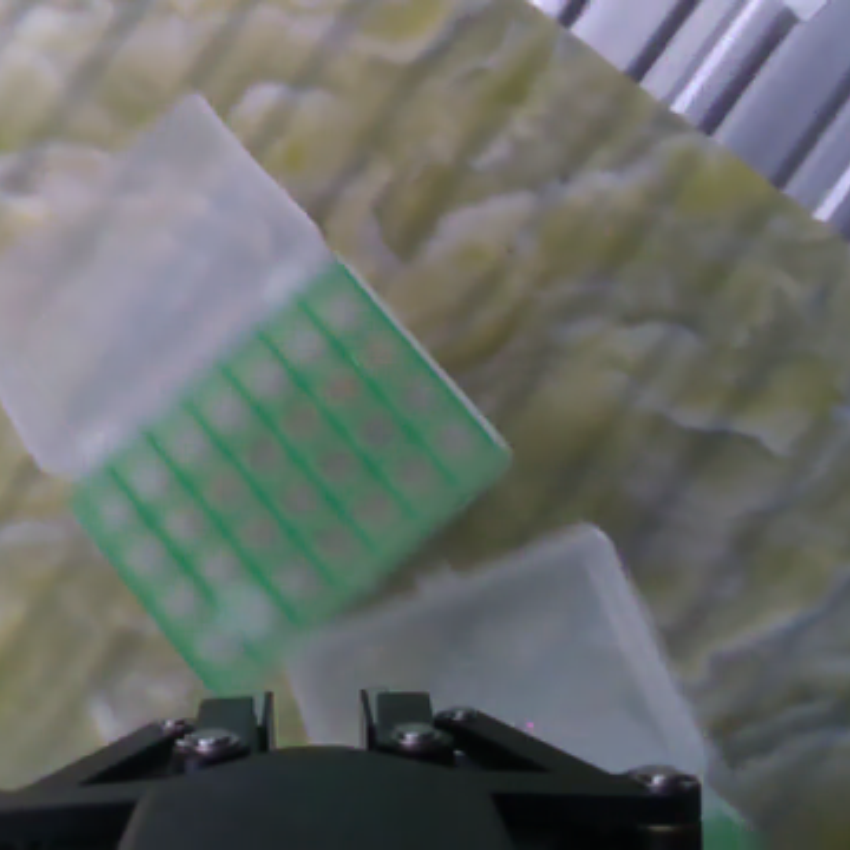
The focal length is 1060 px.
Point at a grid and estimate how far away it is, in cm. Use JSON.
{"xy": [322, 449], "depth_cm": 34.7}
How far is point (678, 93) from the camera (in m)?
0.48
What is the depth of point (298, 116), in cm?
47.9
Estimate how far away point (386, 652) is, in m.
0.48
